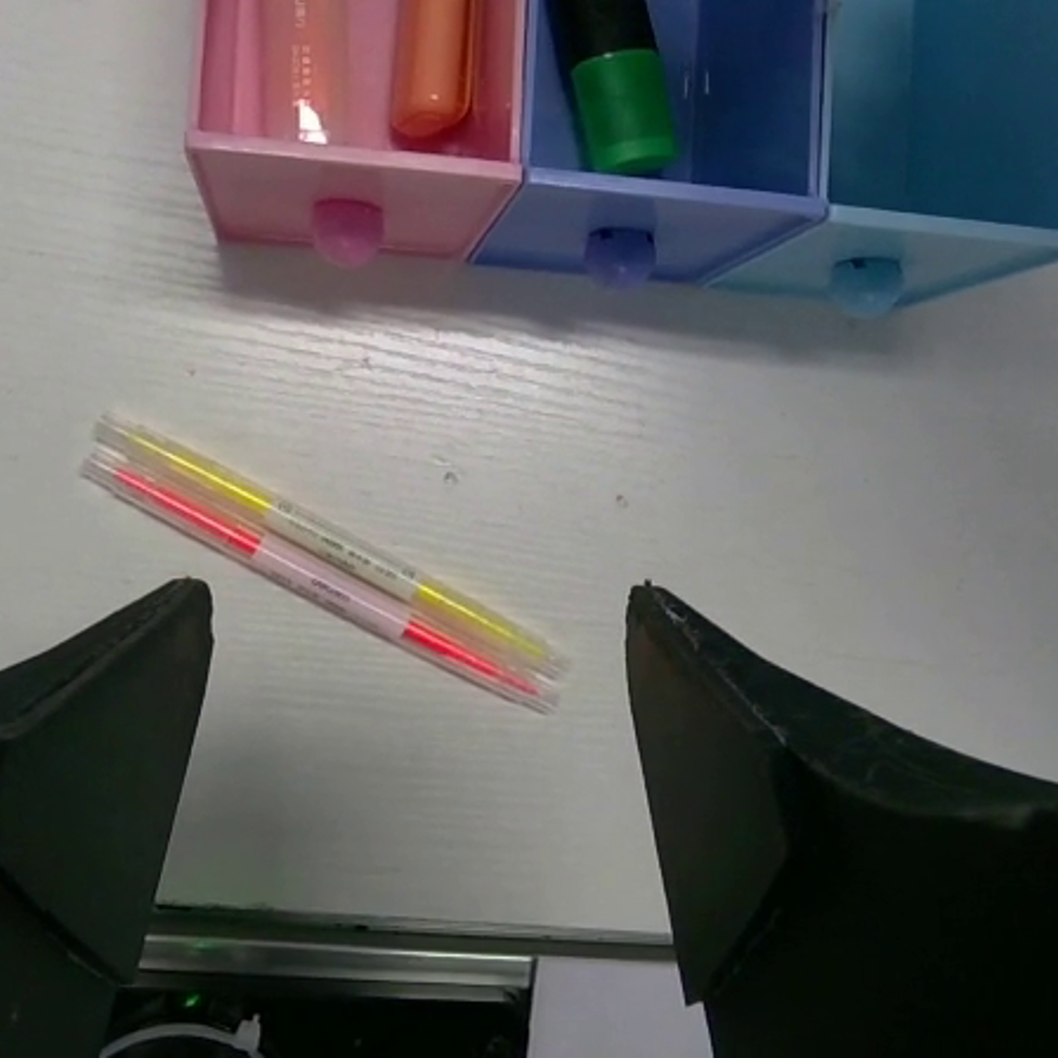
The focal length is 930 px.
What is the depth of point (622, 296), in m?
0.288
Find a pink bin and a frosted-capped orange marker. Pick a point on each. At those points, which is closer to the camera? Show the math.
Pink bin: at (374, 194), depth: about 22.4 cm
Frosted-capped orange marker: at (430, 79), depth: about 25.6 cm
Depths: 22.4 < 25.6
Closer to the camera: pink bin
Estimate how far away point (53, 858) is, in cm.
9.2
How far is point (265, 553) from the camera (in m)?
0.268
